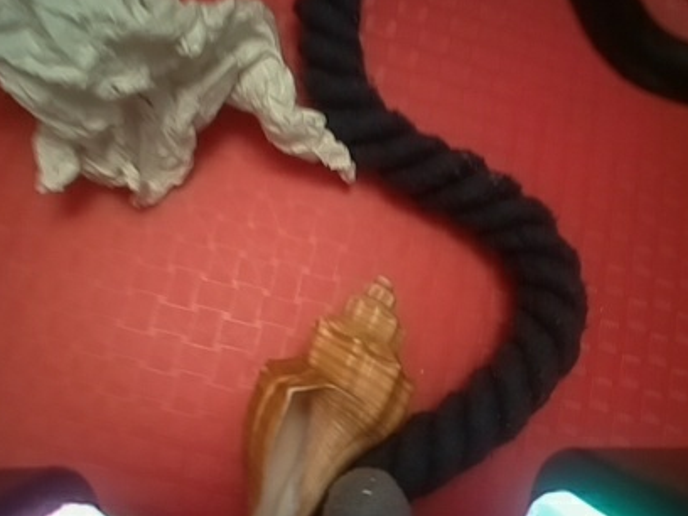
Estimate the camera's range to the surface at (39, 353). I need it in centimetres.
12.6 cm
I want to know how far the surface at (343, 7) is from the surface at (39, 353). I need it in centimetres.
11.8 cm
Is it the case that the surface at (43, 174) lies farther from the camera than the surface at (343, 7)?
no
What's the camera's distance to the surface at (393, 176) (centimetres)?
14.4 cm
